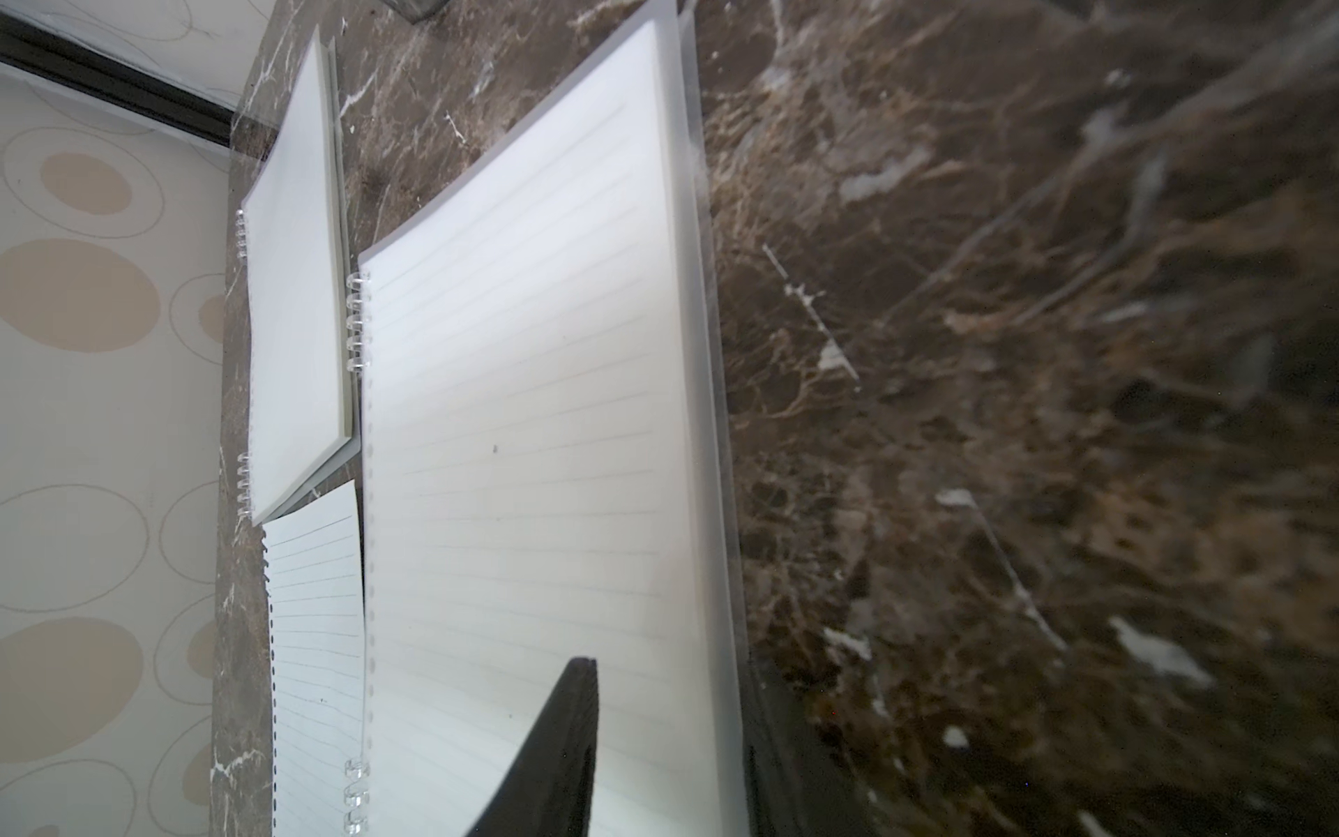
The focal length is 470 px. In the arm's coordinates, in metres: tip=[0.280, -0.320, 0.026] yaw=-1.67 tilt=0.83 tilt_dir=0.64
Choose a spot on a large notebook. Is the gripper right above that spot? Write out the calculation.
Large notebook: pixel (290, 216)
Where the gripper would land: (694, 665)
Gap right in the image ≈ -0.320 m
Gap up in the image ≈ 0.203 m
Image right, in the arm's axes = (cos(yaw), sin(yaw)) = (cos(-1.67), sin(-1.67)) = (-0.099, -0.995)
Image up, in the arm's axes = (-sin(yaw), cos(yaw)) = (0.995, -0.099)
Move = gap right × image right + gap up × image up = -0.320 × (-0.099, -0.995) + 0.203 × (0.995, -0.099) = (0.234, 0.298) m
Goal = tip + move = (0.280, -0.320) + (0.234, 0.298) = (0.514, -0.022) m
Distance to move = √(0.234² + 0.298²) = 0.379 m
Lined up (within 0.02 m)? 0.379 ≥ 0.02, so no
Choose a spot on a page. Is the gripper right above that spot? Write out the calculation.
Page: pixel (314, 556)
Where the gripper would land: (694, 665)
Gap right in the image ≈ -0.264 m
Gap up in the image ≈ -0.002 m
Image right, in the arm's axes = (cos(yaw), sin(yaw)) = (cos(-1.67), sin(-1.67)) = (-0.099, -0.995)
Image up, in the arm's axes = (-sin(yaw), cos(yaw)) = (0.995, -0.099)
Move = gap right × image right + gap up × image up = -0.264 × (-0.099, -0.995) + (-0.002) × (0.995, -0.099) = (0.024, 0.263) m
Goal = tip + move = (0.280, -0.320) + (0.024, 0.263) = (0.304, -0.057) m
Distance to move = √(0.024² + 0.263²) = 0.264 m
Lined up (within 0.02 m)? 0.264 ≥ 0.02, so no
